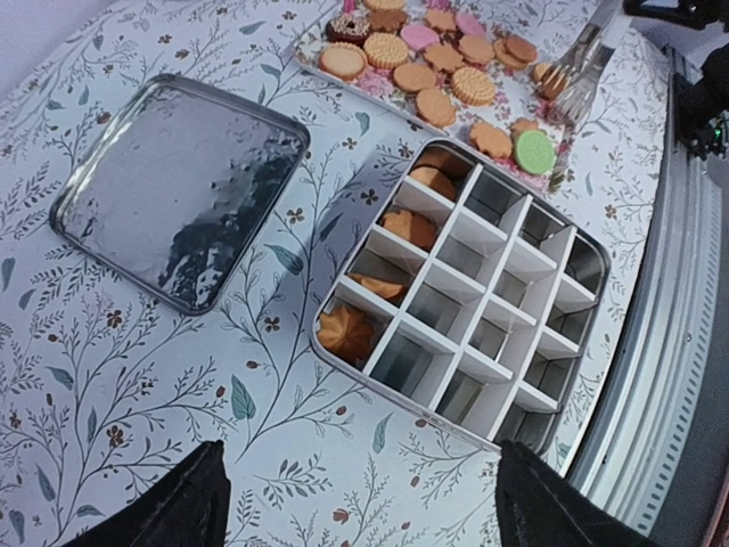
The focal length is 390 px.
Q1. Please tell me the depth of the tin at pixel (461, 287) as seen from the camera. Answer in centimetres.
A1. 26.3cm from the camera.

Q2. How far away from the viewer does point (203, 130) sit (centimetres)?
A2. 31.0cm.

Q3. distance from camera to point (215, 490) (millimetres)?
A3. Close to 83mm.

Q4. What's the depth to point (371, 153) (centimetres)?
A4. Roughly 32.9cm.

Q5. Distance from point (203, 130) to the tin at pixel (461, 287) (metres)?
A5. 0.253m

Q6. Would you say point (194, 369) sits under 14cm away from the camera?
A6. no

